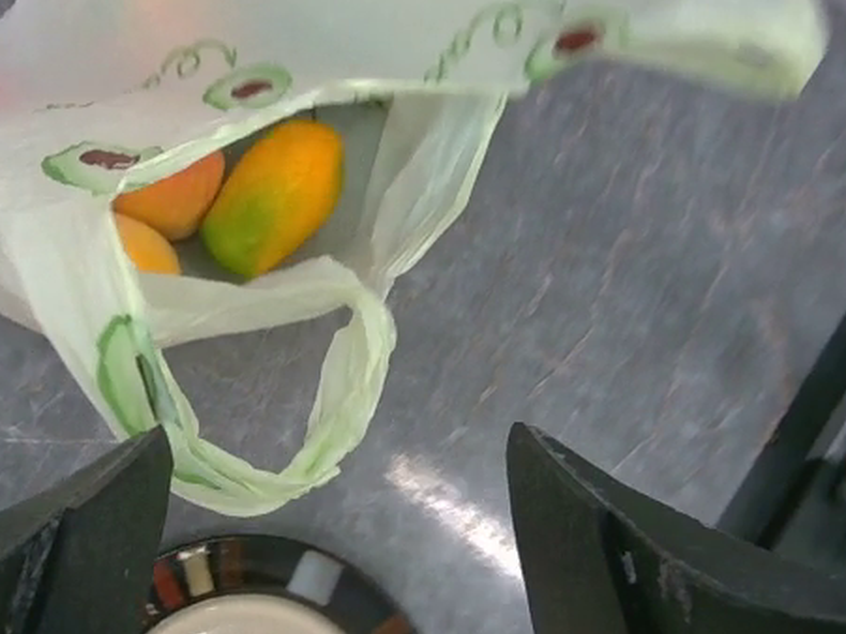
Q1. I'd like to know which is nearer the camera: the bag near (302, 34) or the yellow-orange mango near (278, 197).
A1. The bag

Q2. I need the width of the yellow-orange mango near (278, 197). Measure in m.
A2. About 0.062 m

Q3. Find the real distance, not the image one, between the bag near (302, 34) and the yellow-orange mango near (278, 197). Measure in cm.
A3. About 9.4 cm

